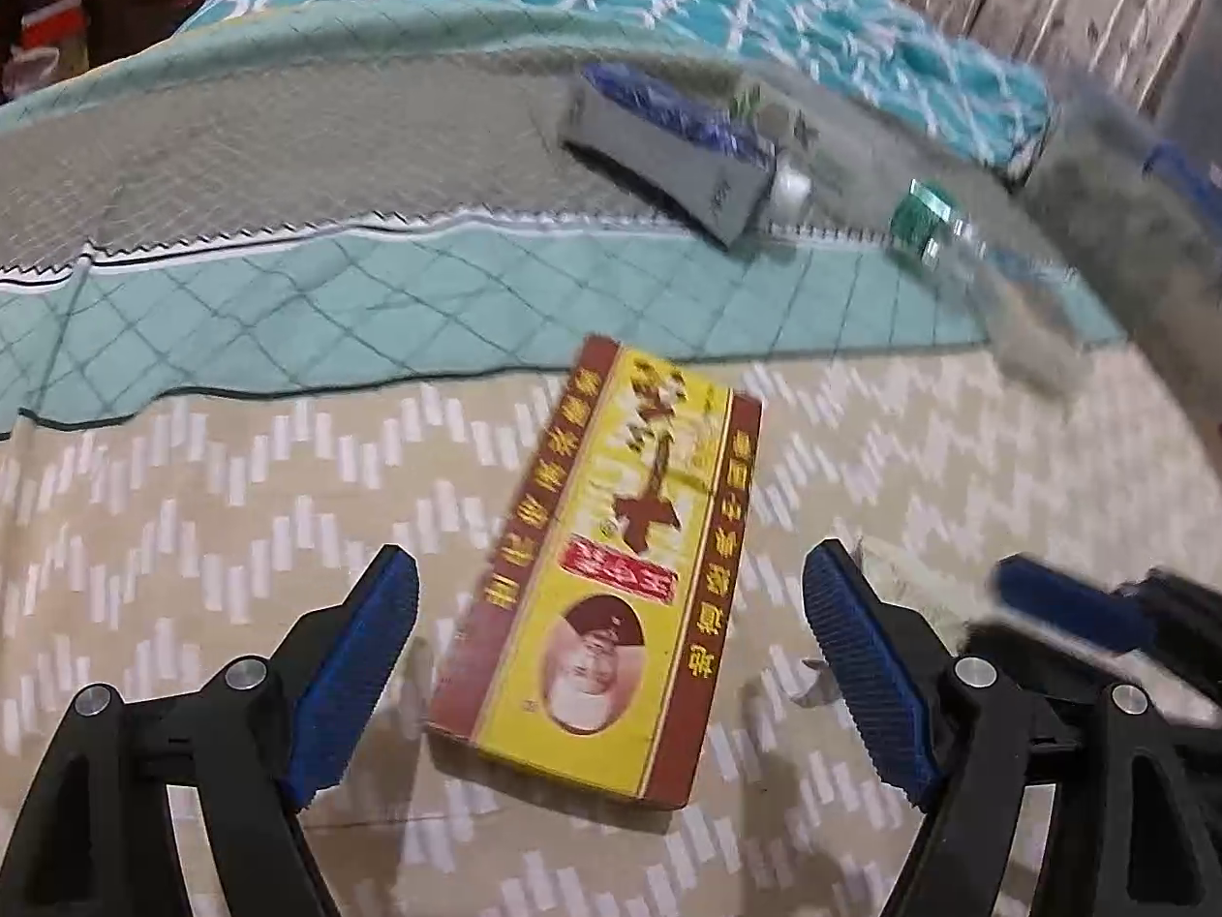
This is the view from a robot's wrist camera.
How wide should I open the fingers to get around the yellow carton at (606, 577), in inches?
2.4 inches, roughly.
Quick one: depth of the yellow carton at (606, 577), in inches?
The yellow carton at (606, 577) sits about 5.7 inches away.
